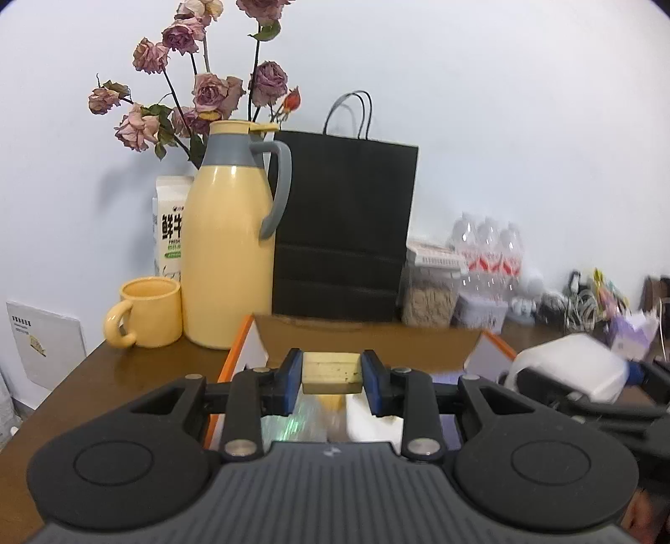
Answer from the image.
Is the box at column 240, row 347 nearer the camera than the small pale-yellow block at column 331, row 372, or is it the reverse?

The small pale-yellow block.

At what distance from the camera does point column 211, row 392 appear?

9.3 cm.

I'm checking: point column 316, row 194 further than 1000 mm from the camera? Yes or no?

No.

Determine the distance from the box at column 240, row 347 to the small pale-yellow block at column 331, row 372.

19.7 cm.

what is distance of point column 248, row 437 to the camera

6.3 cm.

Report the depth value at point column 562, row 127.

57.9 cm.

